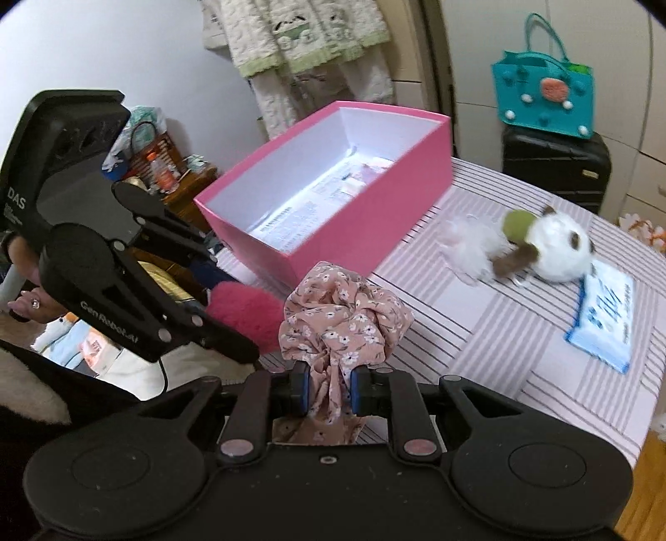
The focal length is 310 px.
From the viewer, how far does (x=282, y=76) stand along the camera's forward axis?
804mm

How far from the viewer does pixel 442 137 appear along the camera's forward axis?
0.327 metres

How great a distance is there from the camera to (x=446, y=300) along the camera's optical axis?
0.982 feet

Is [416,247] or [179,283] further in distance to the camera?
[179,283]

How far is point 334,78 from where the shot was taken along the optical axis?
44.70 inches

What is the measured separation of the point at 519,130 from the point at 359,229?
74.1 cm

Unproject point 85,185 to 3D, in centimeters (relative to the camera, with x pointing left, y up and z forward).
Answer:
(14.9, 6.3, 13.9)

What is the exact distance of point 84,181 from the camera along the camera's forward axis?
0.458ft

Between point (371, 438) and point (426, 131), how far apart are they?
0.371 metres

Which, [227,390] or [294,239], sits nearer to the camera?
[227,390]

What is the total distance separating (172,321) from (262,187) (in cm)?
32.1

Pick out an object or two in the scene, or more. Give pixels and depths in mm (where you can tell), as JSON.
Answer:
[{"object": "thin black cable", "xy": [165, 377]}, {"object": "bunched floral pink scrunchie", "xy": [339, 321], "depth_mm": 140}]

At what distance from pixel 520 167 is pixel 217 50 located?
1354mm

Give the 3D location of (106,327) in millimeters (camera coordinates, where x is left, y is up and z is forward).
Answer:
(101, -18, 114)

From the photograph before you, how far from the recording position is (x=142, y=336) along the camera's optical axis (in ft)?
0.400

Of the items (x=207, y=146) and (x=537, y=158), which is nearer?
(x=537, y=158)

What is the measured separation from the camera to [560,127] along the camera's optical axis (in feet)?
1.891

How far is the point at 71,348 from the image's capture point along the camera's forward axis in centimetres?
70.3
